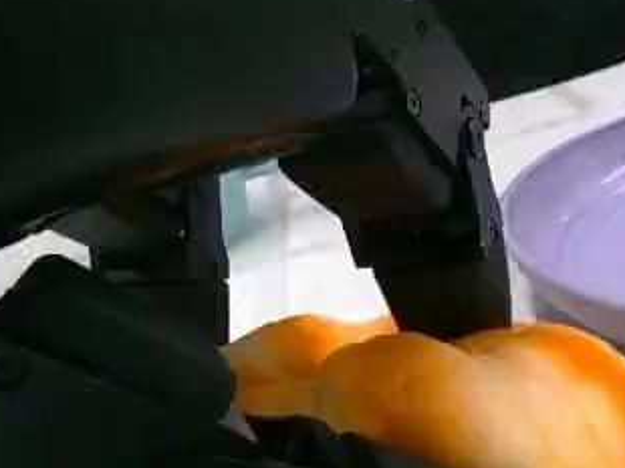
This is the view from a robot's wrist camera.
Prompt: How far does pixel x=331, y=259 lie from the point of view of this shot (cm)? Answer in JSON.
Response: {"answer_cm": 34.2}

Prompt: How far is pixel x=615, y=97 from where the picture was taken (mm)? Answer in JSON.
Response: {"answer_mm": 447}

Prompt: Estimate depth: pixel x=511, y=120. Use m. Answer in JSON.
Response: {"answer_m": 0.464}

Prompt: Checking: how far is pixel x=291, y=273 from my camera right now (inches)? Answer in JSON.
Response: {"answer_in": 13.3}

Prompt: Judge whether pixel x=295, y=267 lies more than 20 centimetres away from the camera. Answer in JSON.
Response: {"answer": true}

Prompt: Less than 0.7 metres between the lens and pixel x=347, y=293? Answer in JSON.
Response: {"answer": true}

